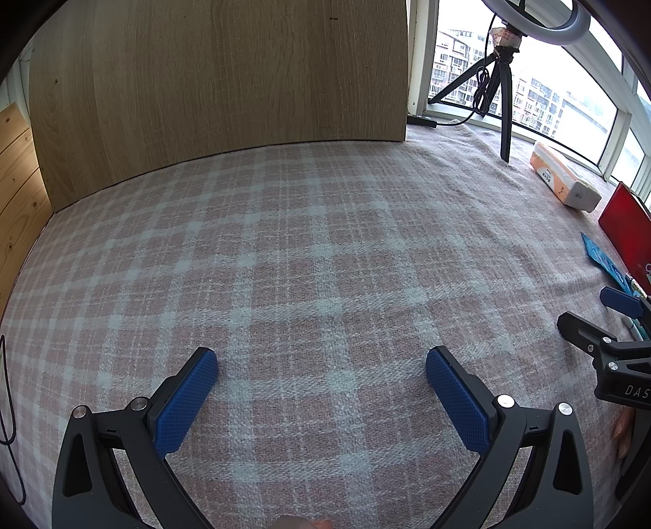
Depth reading at the point at (171, 356)? Answer: 11 centimeters
how far is the pink plaid cloth located at (305, 243) from the point at (354, 64) in real life Answer: 21 centimeters
how far away is the point at (166, 165) from the camera in this shot Answer: 24 centimeters
